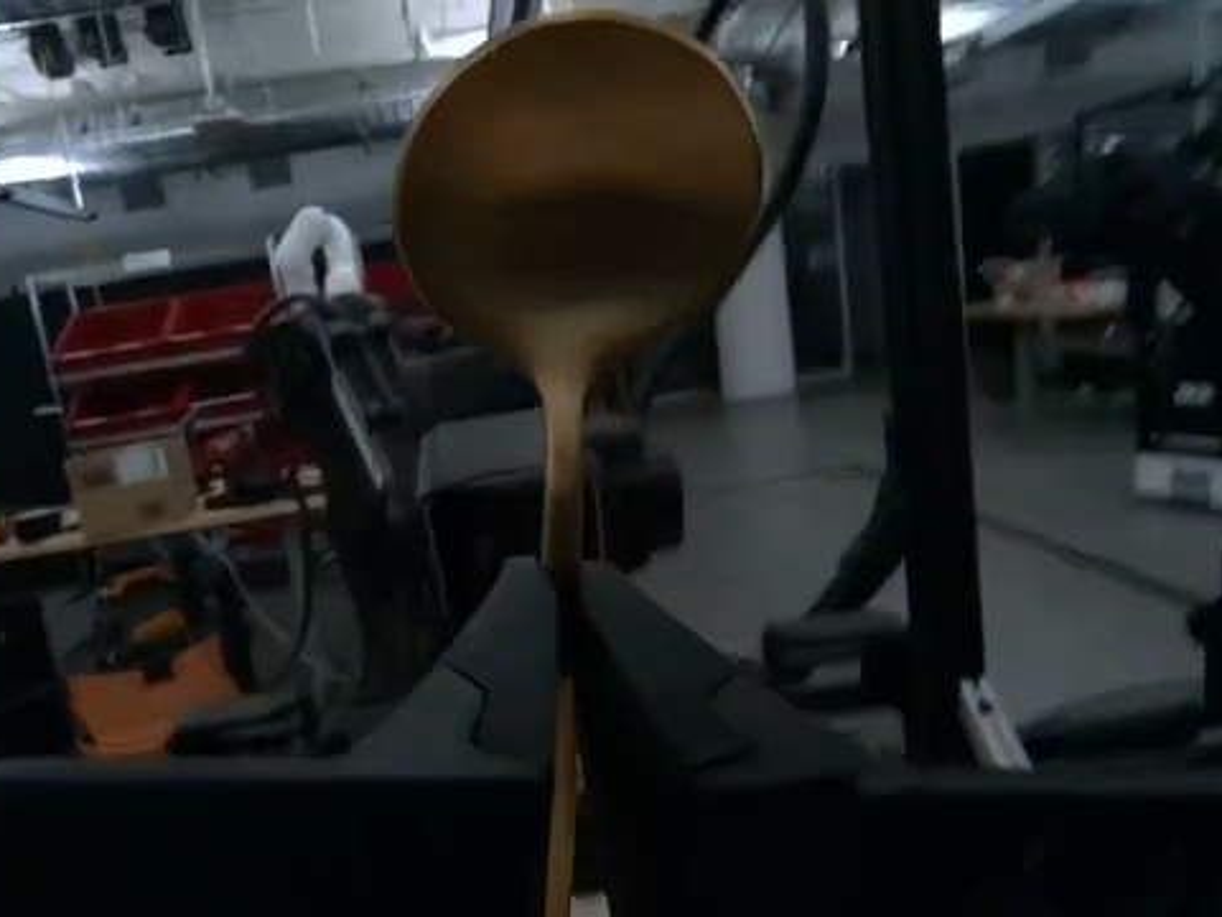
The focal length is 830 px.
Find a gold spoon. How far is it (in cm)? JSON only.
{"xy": [581, 169], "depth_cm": 9.3}
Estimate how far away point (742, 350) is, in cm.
520.3
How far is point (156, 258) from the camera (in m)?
4.562
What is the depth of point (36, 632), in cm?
275.8
